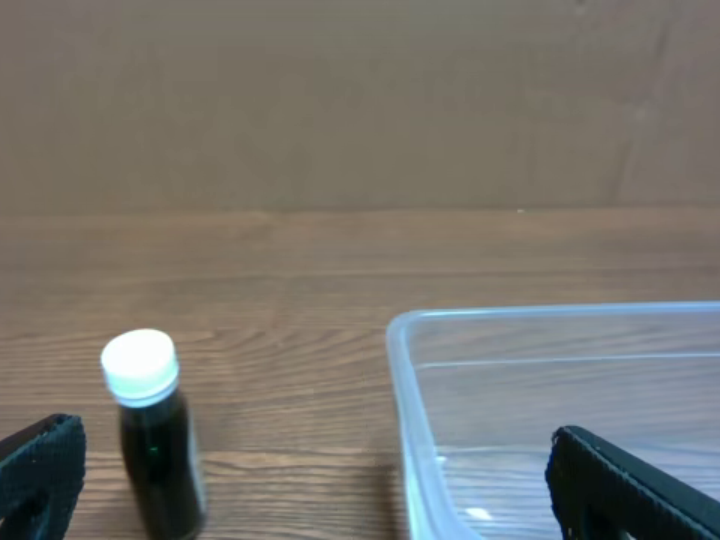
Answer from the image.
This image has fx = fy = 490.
What side-to-side motion aligns the claw with the white cap near (138, 357)?
=> left: 7.5 cm
Tool tip moves 21 cm along its heading. Still short of the white cap near (138, 357) afterwards?
=> nope
